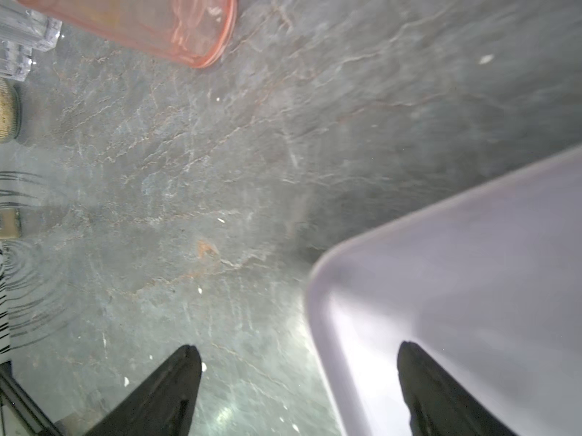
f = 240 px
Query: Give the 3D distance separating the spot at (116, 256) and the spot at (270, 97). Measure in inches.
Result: 8.0 in
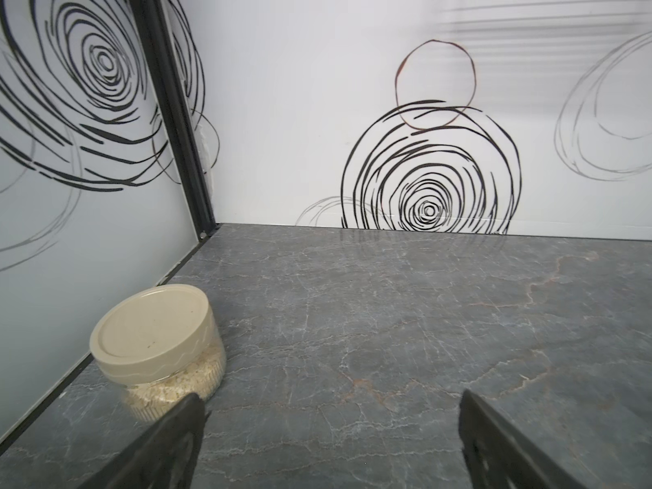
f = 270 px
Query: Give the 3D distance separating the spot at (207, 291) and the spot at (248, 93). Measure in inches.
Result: 12.7 in
